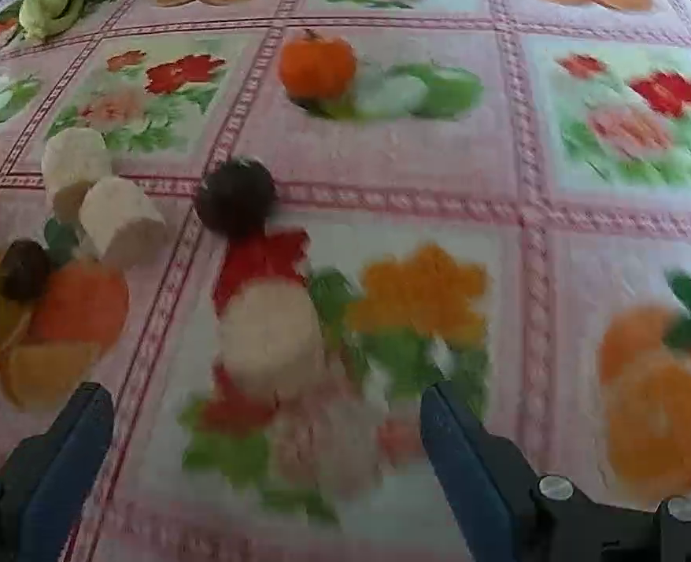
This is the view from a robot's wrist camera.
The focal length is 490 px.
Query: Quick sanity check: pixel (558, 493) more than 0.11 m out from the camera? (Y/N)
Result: N
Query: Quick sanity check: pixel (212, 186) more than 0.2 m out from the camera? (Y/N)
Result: N
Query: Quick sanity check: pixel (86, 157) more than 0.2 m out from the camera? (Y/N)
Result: N
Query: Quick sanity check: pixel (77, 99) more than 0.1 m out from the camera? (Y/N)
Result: Y
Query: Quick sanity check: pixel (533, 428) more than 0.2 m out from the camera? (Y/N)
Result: N
